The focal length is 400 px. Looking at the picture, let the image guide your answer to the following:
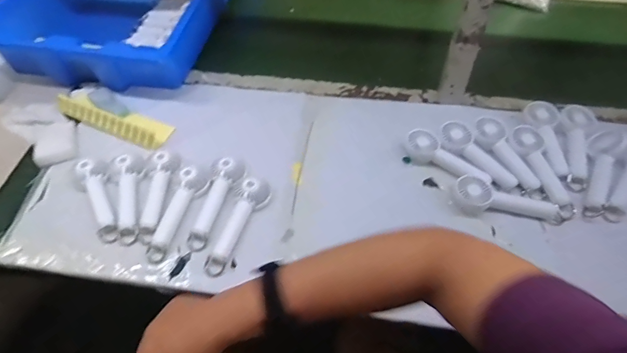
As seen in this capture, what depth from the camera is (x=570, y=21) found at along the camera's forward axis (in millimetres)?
1075

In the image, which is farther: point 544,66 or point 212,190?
point 544,66

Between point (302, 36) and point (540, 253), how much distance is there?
710 mm

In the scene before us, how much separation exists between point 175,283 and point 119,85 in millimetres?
438

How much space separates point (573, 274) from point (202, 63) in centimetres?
87.4

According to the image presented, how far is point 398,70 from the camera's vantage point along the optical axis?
90.8cm

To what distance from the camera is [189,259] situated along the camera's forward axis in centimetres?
57.0

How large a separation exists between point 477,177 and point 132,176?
548 mm

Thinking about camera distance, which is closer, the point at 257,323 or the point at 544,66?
the point at 257,323

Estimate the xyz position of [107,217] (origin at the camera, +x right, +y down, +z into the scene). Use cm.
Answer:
(-31.1, 6.1, 60.7)

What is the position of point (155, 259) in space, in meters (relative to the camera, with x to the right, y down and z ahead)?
(-0.225, 0.118, 0.574)

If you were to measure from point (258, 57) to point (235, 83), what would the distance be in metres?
0.23

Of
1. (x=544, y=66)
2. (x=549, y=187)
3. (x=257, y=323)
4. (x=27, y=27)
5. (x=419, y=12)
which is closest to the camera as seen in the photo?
(x=257, y=323)

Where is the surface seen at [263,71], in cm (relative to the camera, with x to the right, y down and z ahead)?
(-12.6, -26.8, 101.4)

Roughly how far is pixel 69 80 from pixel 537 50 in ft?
3.28

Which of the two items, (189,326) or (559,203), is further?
(559,203)

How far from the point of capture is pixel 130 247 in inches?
23.07

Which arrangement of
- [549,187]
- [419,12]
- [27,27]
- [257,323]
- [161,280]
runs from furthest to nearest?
[419,12] > [27,27] > [549,187] > [161,280] > [257,323]

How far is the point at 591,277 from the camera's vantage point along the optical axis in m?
0.55

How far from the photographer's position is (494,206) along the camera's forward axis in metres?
0.59

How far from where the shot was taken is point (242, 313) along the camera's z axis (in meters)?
0.37

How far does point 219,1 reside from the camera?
36.01 inches

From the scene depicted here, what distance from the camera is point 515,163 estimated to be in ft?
2.07
